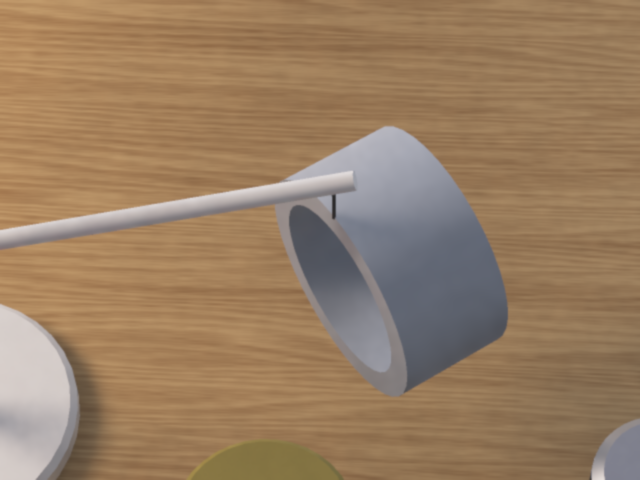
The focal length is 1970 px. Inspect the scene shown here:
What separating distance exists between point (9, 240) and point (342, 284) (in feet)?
0.493

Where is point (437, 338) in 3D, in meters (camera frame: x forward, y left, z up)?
(0.762, -0.045, -0.038)

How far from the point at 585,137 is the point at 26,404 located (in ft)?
0.995

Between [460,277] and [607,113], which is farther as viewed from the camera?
[607,113]

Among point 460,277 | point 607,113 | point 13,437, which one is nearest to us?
point 460,277

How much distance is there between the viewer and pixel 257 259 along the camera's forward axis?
36.71 inches

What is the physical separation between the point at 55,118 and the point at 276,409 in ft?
0.648

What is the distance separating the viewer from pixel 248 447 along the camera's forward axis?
72.5cm

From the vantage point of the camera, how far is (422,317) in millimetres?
753

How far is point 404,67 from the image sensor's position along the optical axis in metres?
0.993

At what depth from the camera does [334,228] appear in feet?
2.486

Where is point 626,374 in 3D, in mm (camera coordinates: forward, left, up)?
(897, -140, -61)

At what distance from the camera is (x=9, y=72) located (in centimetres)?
99.4

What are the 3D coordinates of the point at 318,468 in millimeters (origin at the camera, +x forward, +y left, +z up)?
(720, 1, -84)

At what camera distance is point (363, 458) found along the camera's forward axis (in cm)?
87.6

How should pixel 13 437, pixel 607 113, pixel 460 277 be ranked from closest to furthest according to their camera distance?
pixel 460 277 → pixel 13 437 → pixel 607 113

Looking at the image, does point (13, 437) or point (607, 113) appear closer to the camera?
point (13, 437)

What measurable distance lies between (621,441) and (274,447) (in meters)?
0.129

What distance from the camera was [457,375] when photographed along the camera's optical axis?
2.945 feet

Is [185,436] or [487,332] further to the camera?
[185,436]

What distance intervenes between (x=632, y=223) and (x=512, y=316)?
0.079 m

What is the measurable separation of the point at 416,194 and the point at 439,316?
0.048m

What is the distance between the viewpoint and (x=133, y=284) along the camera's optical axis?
92.6cm
